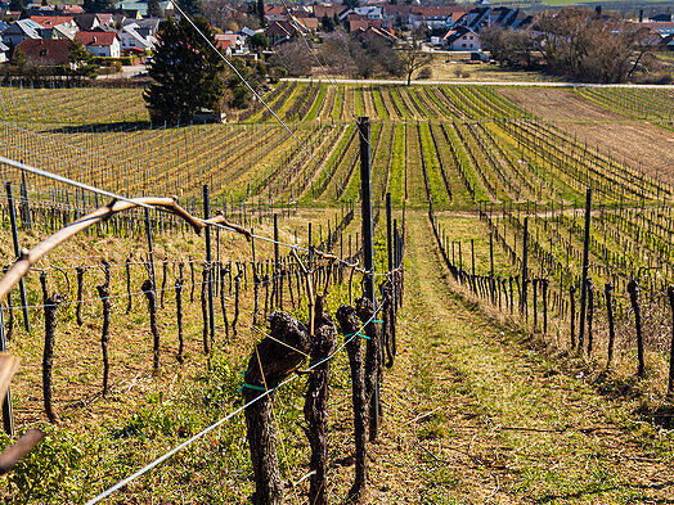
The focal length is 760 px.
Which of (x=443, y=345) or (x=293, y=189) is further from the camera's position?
(x=293, y=189)

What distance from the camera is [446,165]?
44646mm

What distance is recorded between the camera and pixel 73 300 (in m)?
14.6

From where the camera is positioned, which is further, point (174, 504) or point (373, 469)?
point (373, 469)

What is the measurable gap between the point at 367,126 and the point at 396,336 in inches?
236

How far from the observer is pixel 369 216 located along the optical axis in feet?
26.0

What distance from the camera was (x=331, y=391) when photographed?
8802 mm

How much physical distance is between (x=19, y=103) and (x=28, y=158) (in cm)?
2534

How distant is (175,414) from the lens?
7.33m

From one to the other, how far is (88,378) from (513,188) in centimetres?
3297

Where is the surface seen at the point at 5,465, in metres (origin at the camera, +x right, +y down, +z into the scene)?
(-0.70, 0.46, 1.73)

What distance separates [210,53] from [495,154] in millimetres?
21364

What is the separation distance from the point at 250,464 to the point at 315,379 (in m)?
1.84

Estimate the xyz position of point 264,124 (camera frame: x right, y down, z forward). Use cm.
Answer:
(-479, -893, 5477)

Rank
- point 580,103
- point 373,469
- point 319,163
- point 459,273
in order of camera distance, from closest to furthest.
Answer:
1. point 373,469
2. point 459,273
3. point 319,163
4. point 580,103

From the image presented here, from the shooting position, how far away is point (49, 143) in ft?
145

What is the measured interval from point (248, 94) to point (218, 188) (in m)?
21.5

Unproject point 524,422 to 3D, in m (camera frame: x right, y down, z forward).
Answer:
(1.99, 1.80, 7.74)

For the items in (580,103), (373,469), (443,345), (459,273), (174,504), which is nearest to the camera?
(174,504)

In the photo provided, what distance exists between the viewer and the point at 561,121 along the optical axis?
2353 inches

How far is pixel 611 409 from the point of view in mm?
8024

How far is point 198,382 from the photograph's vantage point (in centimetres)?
946

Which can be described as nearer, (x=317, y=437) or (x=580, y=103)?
(x=317, y=437)
